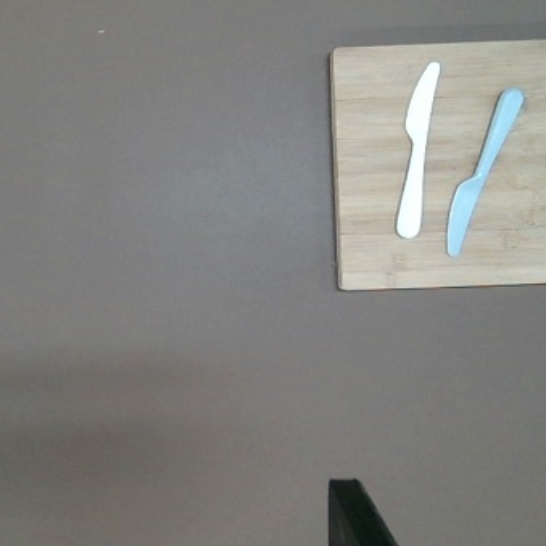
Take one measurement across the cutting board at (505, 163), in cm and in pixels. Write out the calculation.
Actual size ≈ 23.8 cm
Edges: (501, 42), (510, 283)
Size in pixels = √((510 − 501)² + (283 − 42)²) = 241 px
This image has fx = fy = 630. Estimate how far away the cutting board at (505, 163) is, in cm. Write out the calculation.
Depth = focal length × actual size ÷ size in pixels = 630 × 23.8 ÷ 241 = 62.2 cm
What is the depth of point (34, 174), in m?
0.630
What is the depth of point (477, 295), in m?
0.622
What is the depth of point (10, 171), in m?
0.630
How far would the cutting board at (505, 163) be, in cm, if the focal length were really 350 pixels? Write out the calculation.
Depth = focal length × actual size ÷ size in pixels = 350 × 23.8 ÷ 241 = 34.6 cm
